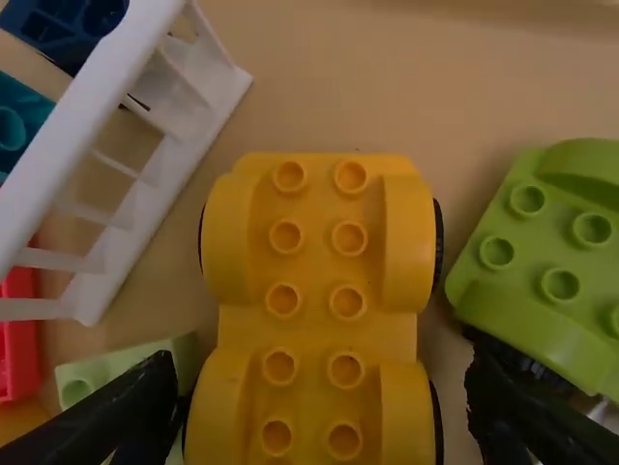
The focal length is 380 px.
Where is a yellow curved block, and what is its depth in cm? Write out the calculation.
Pixel: (319, 242)
Edges: (220, 308), (420, 310)
Apparent span = √((420 - 220)² + (310 - 308)²) = 200 px
True span ≈ 5.0 cm
Depth = focal length × true span / apparent span = 380 × 5.0 / 200 = 9.5 cm
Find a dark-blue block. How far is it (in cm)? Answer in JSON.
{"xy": [65, 29], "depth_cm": 10.1}
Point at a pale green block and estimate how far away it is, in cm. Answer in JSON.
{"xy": [80, 378], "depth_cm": 10.1}
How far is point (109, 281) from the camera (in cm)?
12.0
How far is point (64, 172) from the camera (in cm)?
8.6
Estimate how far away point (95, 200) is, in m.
0.130
